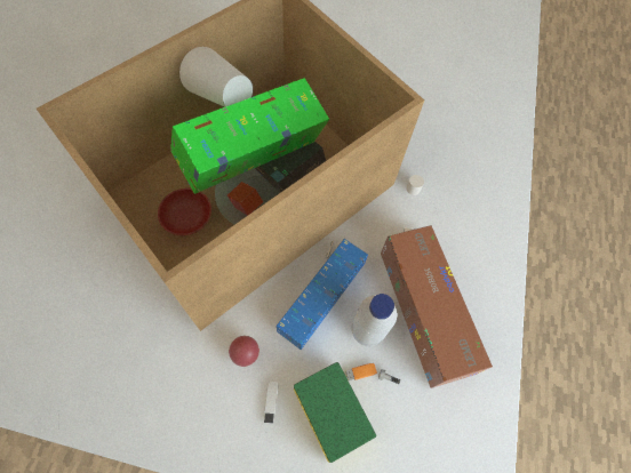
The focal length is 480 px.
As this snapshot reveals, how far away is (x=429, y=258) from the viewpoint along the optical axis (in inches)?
27.73

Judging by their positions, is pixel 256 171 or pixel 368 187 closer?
pixel 368 187

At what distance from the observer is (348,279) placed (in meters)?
0.718

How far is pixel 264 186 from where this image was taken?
0.815m

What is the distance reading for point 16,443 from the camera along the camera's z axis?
1.252m

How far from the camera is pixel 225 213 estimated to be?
77.5 cm

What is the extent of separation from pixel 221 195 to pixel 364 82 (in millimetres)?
289

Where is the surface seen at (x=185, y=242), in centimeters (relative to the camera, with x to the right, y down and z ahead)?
(-20.8, 1.0, 77.1)

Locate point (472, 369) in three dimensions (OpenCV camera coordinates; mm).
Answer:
(206, 175, 642)

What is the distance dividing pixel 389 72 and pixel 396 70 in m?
0.315

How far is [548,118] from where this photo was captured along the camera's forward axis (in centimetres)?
176.1

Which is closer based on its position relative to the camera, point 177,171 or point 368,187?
point 368,187

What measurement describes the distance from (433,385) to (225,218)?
0.407m

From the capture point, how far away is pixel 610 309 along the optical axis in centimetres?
146.9

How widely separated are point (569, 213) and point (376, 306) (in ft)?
4.129

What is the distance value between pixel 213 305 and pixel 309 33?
0.437 meters

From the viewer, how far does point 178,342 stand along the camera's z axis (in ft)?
2.327

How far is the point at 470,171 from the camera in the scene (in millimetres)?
852

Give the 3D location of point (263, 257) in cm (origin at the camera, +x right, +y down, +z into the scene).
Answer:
(-7.2, 2.9, 66.5)

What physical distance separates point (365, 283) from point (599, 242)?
1156 mm
